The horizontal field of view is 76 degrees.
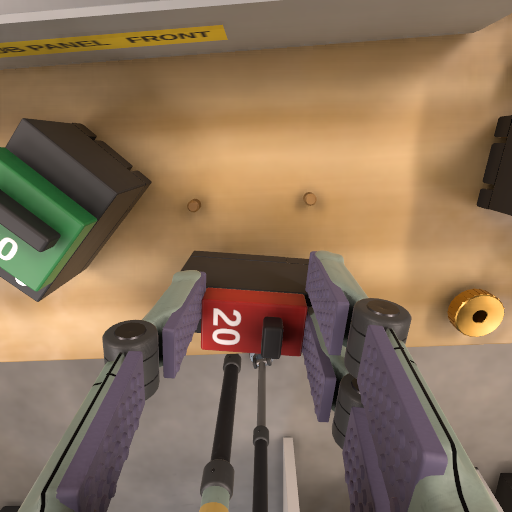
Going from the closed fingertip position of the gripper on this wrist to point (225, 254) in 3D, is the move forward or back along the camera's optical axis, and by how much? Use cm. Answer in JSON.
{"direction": "forward", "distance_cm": 6.2}

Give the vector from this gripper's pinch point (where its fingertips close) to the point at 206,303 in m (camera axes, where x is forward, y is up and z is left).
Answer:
(0.006, 0.003, 0.019)

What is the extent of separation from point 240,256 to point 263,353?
0.232 ft

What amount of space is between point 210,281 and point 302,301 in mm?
44

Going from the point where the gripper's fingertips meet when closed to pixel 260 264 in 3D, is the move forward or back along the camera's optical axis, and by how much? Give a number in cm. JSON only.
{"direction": "forward", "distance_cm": 5.0}

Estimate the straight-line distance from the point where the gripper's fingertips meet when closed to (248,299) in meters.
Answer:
0.010

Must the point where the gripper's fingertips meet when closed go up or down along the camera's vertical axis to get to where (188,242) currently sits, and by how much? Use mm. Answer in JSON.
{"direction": "up", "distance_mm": 31}

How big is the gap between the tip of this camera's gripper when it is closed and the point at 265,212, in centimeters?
9.0

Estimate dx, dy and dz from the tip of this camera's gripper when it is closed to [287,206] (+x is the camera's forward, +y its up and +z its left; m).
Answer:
(0.074, 0.053, -0.020)

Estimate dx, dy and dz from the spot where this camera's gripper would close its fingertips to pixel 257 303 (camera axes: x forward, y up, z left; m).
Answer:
(0.006, 0.003, -0.001)

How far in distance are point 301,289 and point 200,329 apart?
0.051 metres

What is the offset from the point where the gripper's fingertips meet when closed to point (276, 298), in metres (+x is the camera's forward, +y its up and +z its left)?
(0.011, 0.005, -0.010)

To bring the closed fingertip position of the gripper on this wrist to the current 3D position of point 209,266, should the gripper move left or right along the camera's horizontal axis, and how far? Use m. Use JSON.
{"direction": "left", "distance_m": 0.023}

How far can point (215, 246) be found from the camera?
21.2cm

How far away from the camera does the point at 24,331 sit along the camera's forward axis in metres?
0.236

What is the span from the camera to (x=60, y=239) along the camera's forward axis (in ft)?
0.480

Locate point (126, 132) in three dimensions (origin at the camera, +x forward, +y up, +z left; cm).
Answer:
(19.1, 7.2, 7.5)

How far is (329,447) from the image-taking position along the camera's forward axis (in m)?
1.407

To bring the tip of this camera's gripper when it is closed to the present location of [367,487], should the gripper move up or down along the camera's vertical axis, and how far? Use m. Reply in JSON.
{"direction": "down", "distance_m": 0.027}

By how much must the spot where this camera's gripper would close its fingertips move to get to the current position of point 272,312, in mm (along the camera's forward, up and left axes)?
(7, -1, -8)
